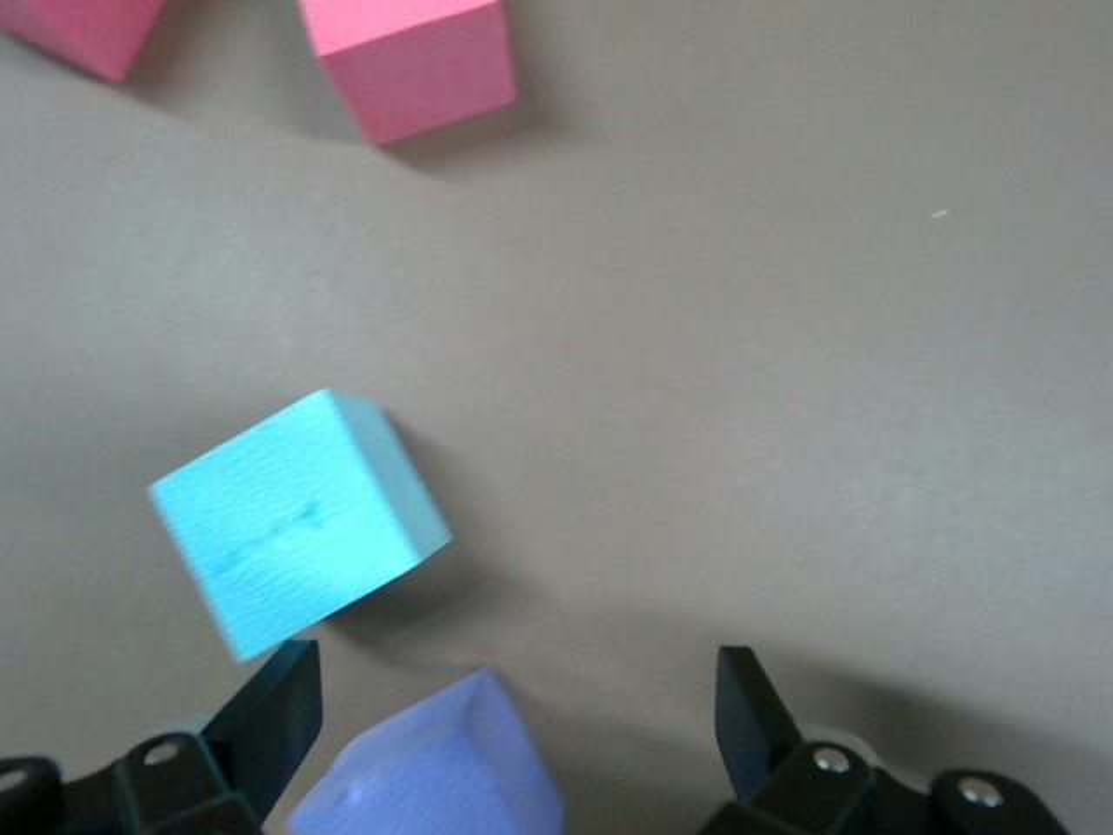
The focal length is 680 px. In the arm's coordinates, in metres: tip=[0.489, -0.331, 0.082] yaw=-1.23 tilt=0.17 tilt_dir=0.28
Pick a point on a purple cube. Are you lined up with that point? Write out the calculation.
Purple cube: at (435, 776)
Where the gripper would land: (533, 610)
Error right in the image ≈ -0.026 m
Error up in the image ≈ -0.035 m
Image right, in the arm's axes = (cos(yaw), sin(yaw)) = (cos(-1.23), sin(-1.23)) = (0.334, -0.942)
Image up, in the arm's axes = (-sin(yaw), cos(yaw)) = (0.942, 0.334)
Move = error right × image right + error up × image up = -0.026 × (0.334, -0.942) + (-0.035) × (0.942, 0.334) = (-0.042, 0.013) m
Target = tip + move = (0.489, -0.331) + (-0.042, 0.013) = (0.447, -0.318) m
Distance to move = √((-0.042)² + 0.013²) = 0.044 m
Lined up (within 0.02 m)? 0.044 ≥ 0.02, so no
